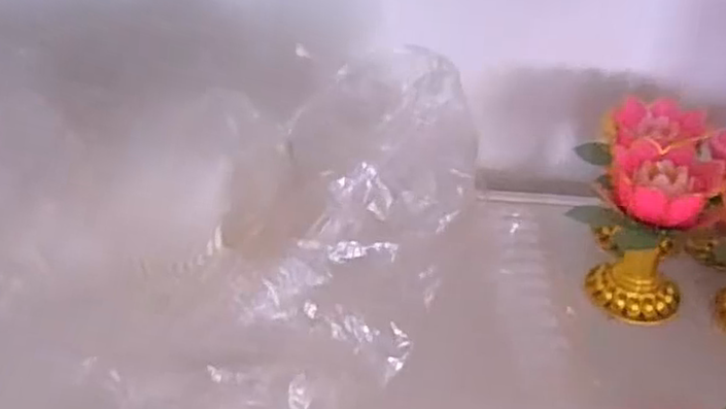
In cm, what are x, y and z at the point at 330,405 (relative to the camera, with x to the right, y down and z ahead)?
(-1.7, 10.7, 37.2)

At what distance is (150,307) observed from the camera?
0.417 m

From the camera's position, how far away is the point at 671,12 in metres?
0.528

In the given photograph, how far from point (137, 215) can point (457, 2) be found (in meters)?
0.300

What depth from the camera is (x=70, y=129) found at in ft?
1.250

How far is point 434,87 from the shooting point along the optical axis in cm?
35.8

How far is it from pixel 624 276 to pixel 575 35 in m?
0.204

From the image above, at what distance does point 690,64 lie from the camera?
1.763ft

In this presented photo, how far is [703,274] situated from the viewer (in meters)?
0.480

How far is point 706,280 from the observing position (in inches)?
18.72

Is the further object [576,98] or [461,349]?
[576,98]

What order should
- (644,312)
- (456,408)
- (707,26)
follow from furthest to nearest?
(707,26) → (644,312) → (456,408)

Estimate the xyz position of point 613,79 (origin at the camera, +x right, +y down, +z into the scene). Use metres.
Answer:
(0.198, -0.098, 0.548)

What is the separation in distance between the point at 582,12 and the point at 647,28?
0.168ft

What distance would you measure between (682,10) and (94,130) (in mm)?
425

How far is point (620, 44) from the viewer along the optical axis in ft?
1.808

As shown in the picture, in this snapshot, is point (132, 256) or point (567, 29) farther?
point (567, 29)

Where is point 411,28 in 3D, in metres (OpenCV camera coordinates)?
(0.039, -0.139, 0.558)

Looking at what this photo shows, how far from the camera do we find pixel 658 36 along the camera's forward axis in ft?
1.767

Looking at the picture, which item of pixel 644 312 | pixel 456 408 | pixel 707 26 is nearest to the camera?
pixel 456 408

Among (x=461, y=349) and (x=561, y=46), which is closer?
(x=461, y=349)

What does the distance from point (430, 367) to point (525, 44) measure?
29.4 cm
